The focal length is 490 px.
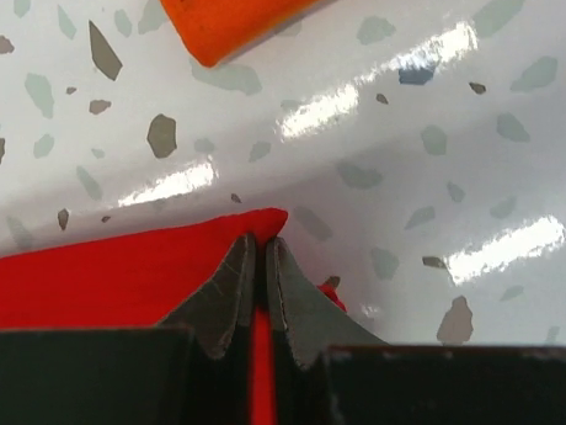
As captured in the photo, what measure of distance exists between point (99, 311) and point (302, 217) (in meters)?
0.110

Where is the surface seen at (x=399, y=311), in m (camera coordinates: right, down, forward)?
(0.048, 0.041, 0.204)

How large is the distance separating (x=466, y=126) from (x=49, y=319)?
211 millimetres

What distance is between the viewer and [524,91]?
176 mm

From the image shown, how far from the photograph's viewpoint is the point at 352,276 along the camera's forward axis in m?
0.205

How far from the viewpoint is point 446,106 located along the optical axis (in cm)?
18.2

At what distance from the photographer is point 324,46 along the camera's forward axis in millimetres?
186

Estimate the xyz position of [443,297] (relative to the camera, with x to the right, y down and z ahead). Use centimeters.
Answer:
(6.5, 3.4, 19.9)

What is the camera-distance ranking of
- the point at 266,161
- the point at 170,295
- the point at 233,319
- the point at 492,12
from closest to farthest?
the point at 233,319 < the point at 492,12 < the point at 266,161 < the point at 170,295

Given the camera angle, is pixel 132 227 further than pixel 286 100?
Yes

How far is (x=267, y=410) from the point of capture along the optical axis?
220 millimetres

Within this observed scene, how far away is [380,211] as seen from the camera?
0.644ft

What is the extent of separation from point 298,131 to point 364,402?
17.0 centimetres

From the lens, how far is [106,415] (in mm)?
31

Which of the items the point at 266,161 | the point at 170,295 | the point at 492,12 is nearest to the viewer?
the point at 492,12

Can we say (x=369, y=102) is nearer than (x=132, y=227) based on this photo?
Yes

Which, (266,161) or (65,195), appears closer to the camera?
(266,161)

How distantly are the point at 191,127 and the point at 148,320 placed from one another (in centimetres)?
9.3

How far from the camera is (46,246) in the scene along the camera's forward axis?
0.233 meters

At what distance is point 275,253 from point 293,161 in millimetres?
80

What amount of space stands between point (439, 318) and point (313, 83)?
108 mm

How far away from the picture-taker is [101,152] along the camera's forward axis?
8.51 inches

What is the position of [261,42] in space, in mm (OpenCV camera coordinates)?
(-9, -68, 191)
